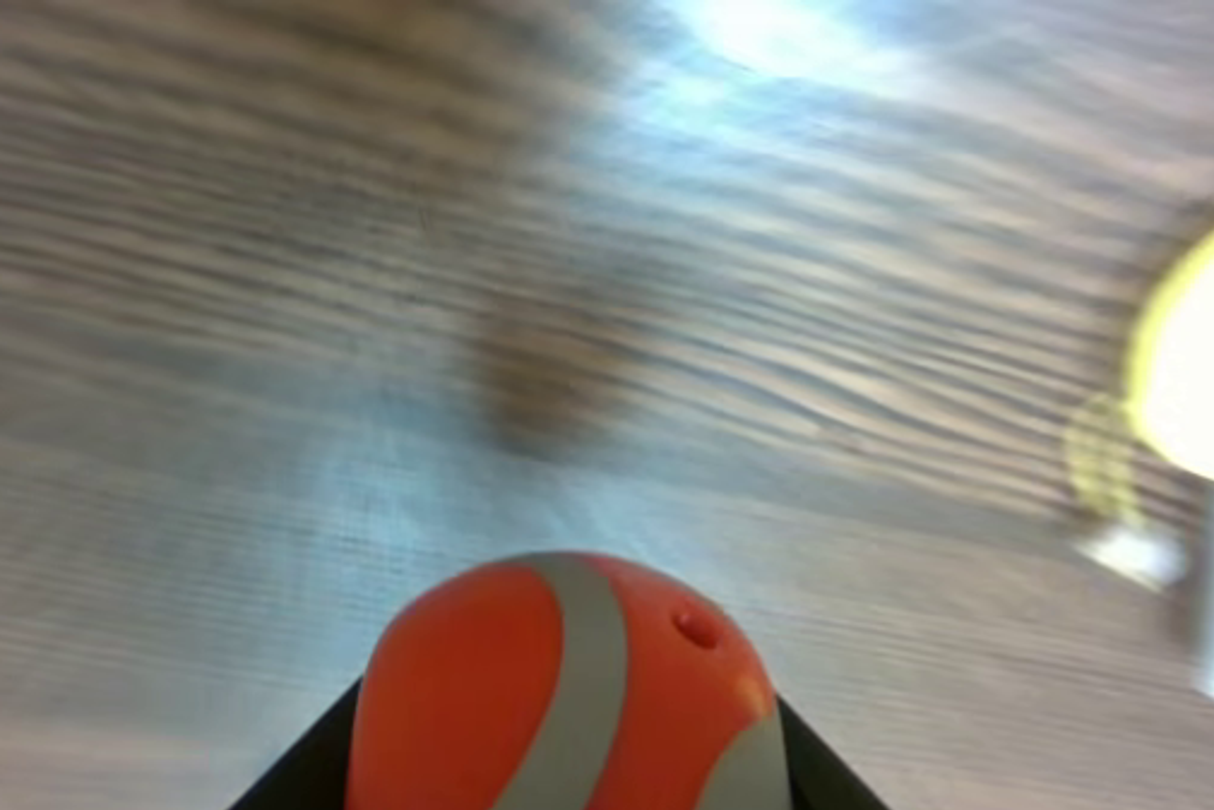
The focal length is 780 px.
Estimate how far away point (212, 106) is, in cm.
11.2
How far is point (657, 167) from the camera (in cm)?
11.8
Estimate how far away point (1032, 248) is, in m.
0.127
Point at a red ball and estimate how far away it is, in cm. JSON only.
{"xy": [566, 741], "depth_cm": 6.3}
